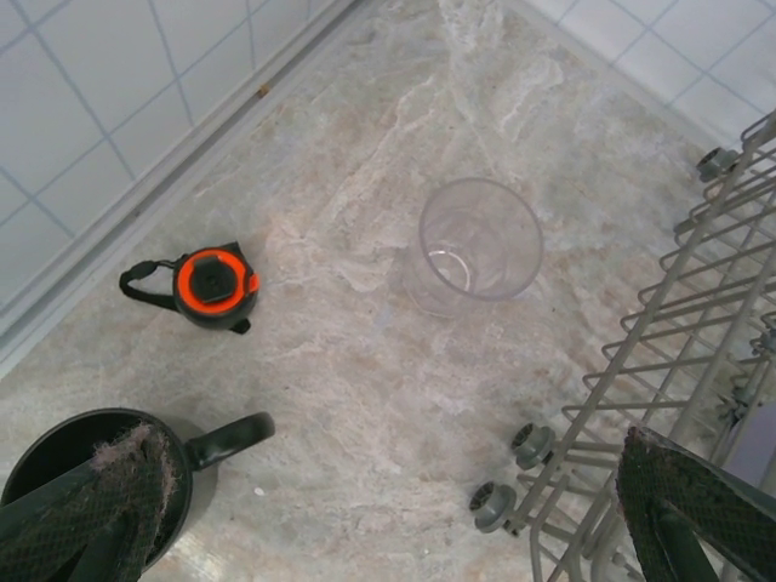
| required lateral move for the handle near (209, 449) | Left |
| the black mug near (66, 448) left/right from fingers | Left: 6.4 inches |
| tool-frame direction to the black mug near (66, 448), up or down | Down |
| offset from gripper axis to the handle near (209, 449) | Left: 3.7 inches / down: 4.5 inches |
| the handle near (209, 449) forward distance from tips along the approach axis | 4.4 inches |
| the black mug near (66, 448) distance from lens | 9.2 inches |
